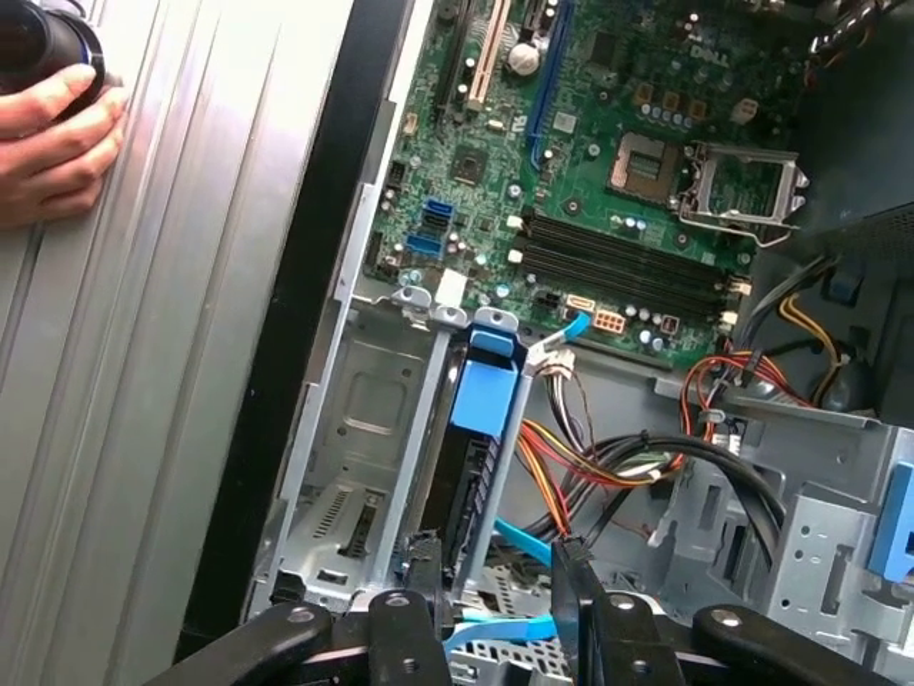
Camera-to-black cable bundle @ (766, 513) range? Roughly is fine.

The depth is 28 centimeters.

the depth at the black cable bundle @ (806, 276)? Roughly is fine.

It's 36 centimeters away.

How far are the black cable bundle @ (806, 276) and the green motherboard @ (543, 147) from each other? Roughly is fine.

I'd say 19 centimeters.

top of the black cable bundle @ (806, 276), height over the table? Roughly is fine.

Its top is 3 centimeters up.

